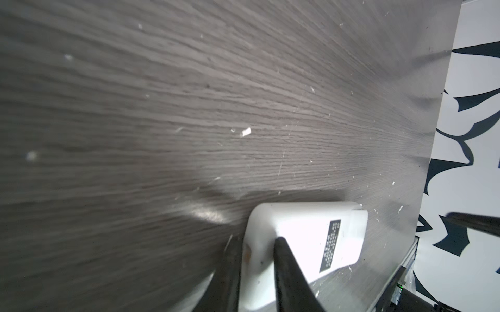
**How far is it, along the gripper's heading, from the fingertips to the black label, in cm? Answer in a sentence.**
The black label lies ahead of the gripper tips, along the gripper axis, by 2.4 centimetres.

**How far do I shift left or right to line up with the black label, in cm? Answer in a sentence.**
The sideways correction needed to align the end effector with the black label is 5.6 centimetres to the right.

